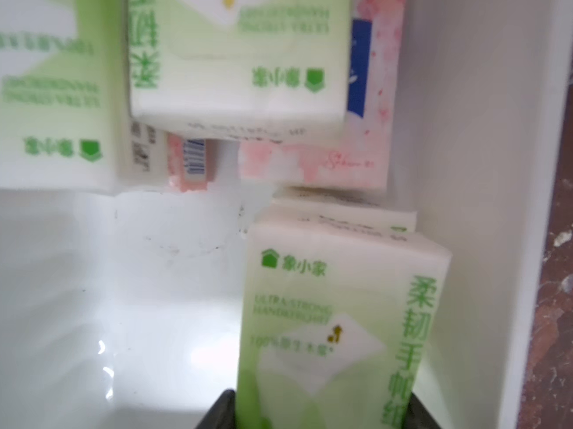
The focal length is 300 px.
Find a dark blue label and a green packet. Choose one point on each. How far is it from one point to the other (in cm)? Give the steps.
Dark blue label: at (361, 33), depth ≈ 9.1 cm
Green packet: at (343, 284), depth ≈ 7.4 cm
Gap in the image plane ≈ 7.0 cm
Depth gap = 9.1 − 7.4 = 1.7 cm
Straight-line distance = √(gap in the image plane² + depth gap²) = √(7.0² + 1.7²) = 7.2 cm
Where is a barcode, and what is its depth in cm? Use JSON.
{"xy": [197, 170], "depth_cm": 10.9}
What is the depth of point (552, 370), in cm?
15.5
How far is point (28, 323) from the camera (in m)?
0.105
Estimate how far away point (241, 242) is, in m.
0.131
